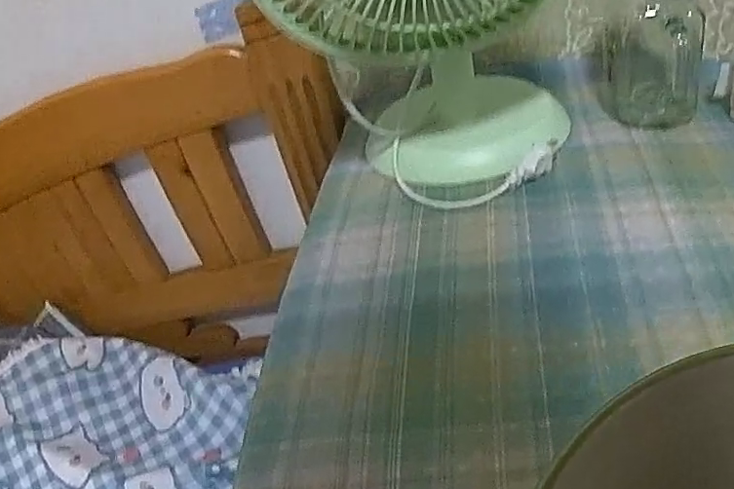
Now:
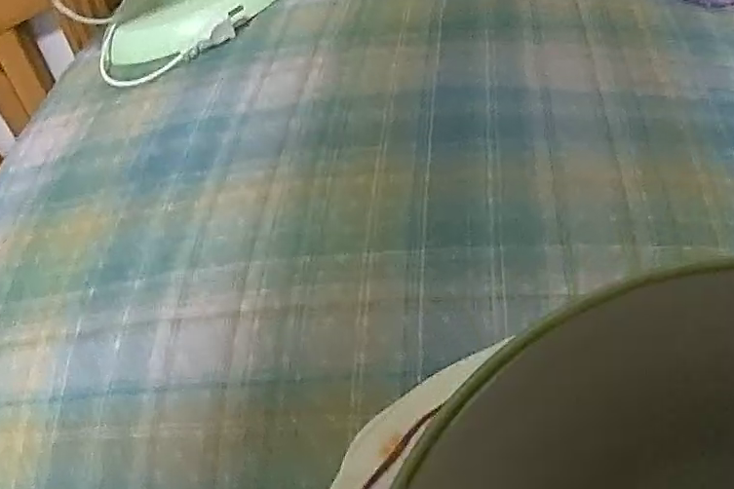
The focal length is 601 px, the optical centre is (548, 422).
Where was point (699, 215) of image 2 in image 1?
out of view
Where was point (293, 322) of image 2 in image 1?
out of view
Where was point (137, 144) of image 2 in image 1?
[511, 273]
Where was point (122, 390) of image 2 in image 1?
out of view
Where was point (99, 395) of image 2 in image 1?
out of view
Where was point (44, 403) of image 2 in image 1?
out of view
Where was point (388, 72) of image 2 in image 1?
out of view
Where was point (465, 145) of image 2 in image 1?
out of view
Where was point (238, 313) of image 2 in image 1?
out of view
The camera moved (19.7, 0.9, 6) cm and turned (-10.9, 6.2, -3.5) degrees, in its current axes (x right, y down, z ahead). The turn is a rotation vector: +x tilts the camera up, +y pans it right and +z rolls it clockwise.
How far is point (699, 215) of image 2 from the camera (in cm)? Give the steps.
Match in image 1: out of view, so can't triangulate
Estimated depth ≈ 27.3 cm
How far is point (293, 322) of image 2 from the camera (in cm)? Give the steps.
Match in image 1: out of view, so can't triangulate
Estimated depth ≈ 23.1 cm
